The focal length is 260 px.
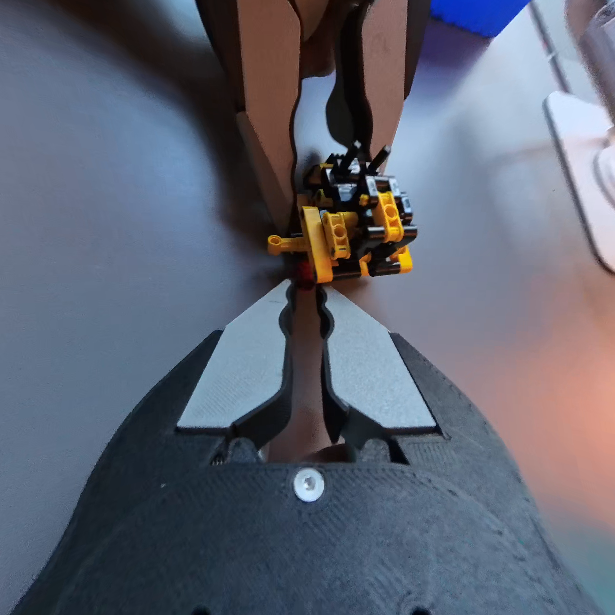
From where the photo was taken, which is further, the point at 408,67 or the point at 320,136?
the point at 320,136

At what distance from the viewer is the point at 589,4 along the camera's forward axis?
0.22 metres

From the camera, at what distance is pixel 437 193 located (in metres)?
0.21

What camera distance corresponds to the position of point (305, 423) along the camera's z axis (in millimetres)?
139

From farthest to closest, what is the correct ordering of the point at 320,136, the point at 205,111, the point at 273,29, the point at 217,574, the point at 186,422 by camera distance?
1. the point at 320,136
2. the point at 205,111
3. the point at 273,29
4. the point at 186,422
5. the point at 217,574

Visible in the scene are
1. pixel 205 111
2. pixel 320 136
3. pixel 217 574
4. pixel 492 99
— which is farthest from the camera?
pixel 492 99

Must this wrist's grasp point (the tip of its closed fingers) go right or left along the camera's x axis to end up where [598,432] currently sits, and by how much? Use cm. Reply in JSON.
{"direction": "right", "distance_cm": 23.1}

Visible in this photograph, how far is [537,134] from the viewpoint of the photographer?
0.28 m

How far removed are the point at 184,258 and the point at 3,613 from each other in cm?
15.0

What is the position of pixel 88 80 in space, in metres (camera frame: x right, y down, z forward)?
(-0.122, -0.127, 0.144)

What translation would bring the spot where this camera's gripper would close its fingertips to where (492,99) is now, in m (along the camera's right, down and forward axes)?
(0.192, -0.202, 0.115)

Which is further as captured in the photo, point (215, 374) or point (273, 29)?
point (273, 29)

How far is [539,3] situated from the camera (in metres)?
0.36

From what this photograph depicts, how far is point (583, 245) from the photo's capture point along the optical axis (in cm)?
25.7

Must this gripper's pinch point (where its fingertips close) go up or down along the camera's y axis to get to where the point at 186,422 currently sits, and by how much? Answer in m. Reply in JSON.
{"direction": "down", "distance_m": 0.043}

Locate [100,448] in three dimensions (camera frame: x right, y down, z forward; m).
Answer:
(-0.089, 0.061, 0.111)

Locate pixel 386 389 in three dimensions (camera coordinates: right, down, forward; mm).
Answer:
(23, 24, 74)

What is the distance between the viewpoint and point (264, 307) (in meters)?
0.11

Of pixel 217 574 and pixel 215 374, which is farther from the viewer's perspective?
pixel 215 374

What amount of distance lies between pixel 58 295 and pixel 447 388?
0.16 m

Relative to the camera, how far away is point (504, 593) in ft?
0.12

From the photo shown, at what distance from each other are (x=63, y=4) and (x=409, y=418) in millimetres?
277

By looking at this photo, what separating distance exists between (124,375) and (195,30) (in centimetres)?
22.5

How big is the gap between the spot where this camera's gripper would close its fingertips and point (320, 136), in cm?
11.6

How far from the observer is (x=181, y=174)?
0.15m

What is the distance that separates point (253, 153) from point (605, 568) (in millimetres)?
345

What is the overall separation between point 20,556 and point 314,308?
15.7 centimetres
